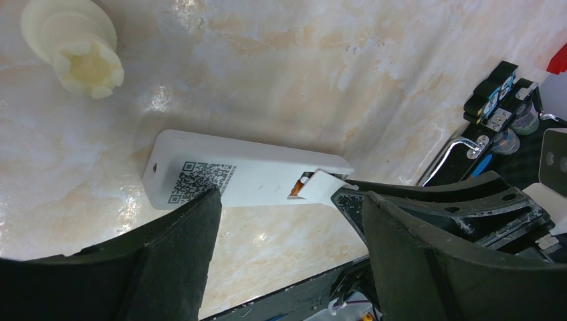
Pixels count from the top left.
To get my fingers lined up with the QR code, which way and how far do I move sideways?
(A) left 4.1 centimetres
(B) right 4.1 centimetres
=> A
